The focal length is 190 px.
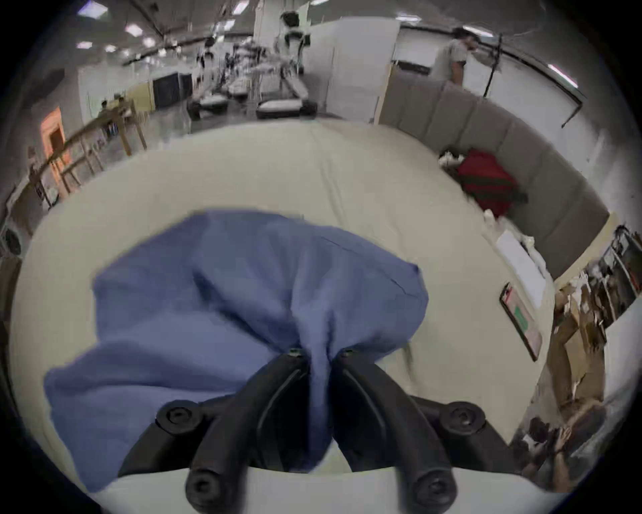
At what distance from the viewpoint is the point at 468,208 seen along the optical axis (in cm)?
40.0

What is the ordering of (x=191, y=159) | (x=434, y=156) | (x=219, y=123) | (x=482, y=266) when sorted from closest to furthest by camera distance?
(x=482, y=266) → (x=191, y=159) → (x=434, y=156) → (x=219, y=123)

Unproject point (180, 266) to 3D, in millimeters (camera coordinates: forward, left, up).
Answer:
(159, 144, -9)

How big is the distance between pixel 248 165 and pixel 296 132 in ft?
0.97

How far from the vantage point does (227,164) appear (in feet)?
1.20

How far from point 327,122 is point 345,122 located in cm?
10.1

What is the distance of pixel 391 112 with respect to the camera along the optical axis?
74.0 cm

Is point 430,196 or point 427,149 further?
point 427,149

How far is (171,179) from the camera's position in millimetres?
317

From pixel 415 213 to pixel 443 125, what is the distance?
0.59 m

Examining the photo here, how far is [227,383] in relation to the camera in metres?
0.11

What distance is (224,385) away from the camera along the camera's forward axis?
4.47 inches

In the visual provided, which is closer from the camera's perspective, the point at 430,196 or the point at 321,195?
the point at 321,195

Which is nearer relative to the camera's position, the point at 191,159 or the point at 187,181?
the point at 187,181

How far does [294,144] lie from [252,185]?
0.24 meters

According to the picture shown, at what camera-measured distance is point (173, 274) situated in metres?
0.15

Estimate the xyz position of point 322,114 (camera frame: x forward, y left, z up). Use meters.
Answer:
(2.495, -0.026, 2.305)

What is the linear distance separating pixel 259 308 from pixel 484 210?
2.066ft

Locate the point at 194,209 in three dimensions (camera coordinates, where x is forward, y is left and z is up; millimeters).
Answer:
(263, 210, 80)

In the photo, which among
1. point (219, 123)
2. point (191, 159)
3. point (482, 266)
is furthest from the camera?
point (219, 123)

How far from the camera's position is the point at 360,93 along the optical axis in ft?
6.14

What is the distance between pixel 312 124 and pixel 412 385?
0.82 metres

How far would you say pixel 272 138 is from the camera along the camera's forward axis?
0.49 m
